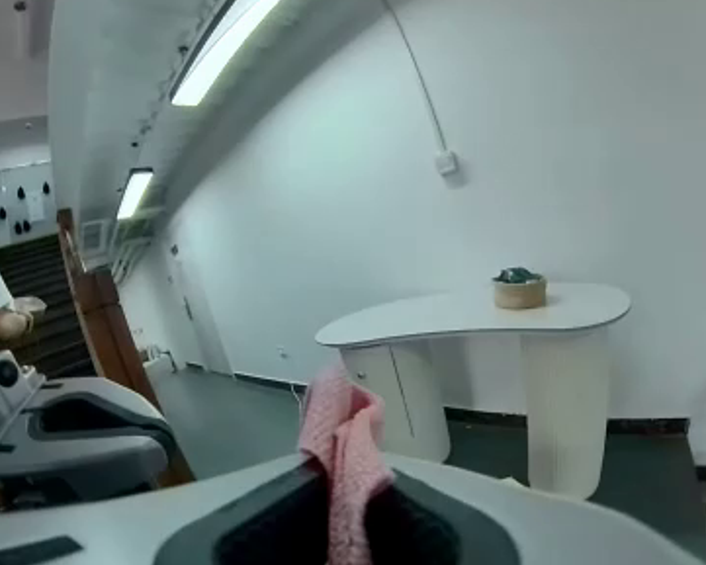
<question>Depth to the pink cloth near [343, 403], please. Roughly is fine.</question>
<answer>About 11 centimeters from the camera.</answer>
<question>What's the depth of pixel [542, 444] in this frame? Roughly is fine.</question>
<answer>Close to 84 centimeters.</answer>
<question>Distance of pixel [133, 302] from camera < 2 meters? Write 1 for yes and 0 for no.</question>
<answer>0</answer>
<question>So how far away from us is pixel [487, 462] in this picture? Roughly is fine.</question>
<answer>Roughly 118 centimeters.</answer>
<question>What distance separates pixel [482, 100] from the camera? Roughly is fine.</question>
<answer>I'd say 113 centimeters.</answer>
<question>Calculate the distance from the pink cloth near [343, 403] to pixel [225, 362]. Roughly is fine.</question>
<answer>roughly 394 centimeters</answer>
